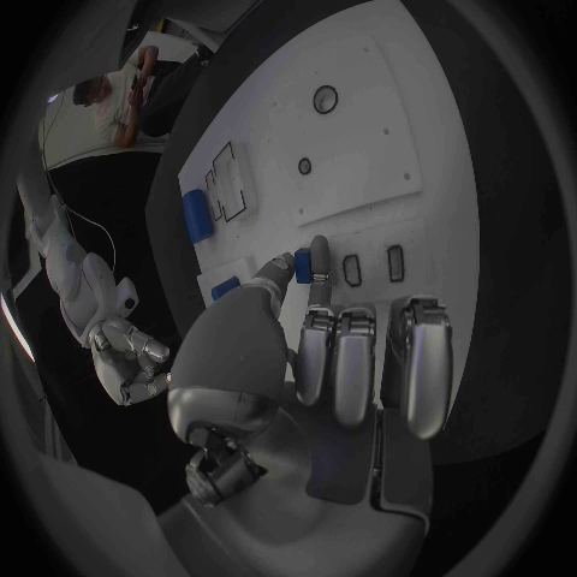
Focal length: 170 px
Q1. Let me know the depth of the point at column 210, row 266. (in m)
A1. 0.262 meters

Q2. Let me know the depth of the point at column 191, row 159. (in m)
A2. 0.213 meters

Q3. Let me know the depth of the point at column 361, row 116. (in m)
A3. 0.090 meters

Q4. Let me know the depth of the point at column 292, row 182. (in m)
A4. 0.137 meters

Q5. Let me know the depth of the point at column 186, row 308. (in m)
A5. 0.408 meters

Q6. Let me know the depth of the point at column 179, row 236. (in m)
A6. 0.315 meters

